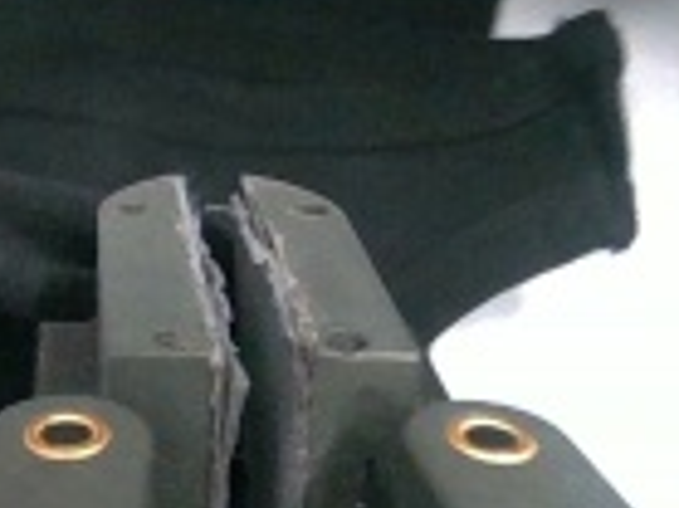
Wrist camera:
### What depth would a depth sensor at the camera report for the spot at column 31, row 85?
Close to 22.6 centimetres.

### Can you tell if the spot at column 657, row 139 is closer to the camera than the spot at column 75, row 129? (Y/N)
N

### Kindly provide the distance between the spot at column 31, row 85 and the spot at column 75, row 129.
I get 1.6 centimetres.

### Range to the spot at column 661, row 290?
Looks like 23.4 centimetres.

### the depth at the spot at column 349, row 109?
Roughly 24.3 centimetres.

